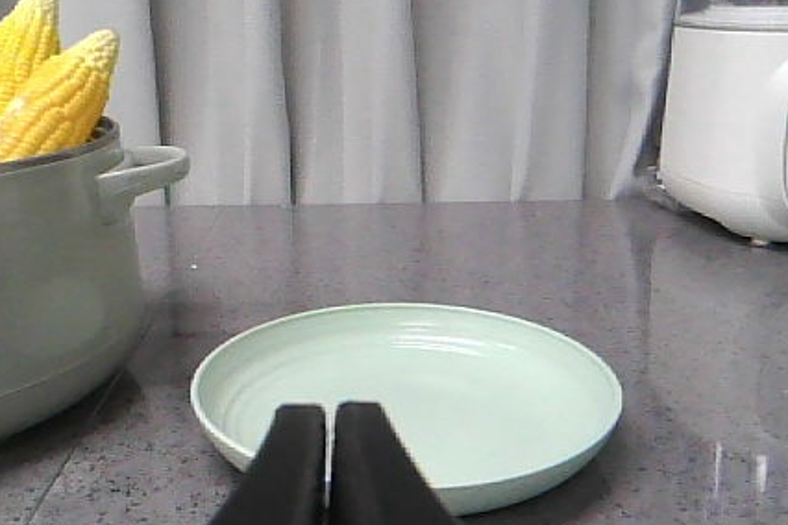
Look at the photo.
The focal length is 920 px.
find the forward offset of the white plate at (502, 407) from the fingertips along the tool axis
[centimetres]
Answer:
28.2cm
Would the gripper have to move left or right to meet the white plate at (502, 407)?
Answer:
right
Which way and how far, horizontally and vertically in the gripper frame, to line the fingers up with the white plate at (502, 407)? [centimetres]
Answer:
8.5cm right; 16.3cm down
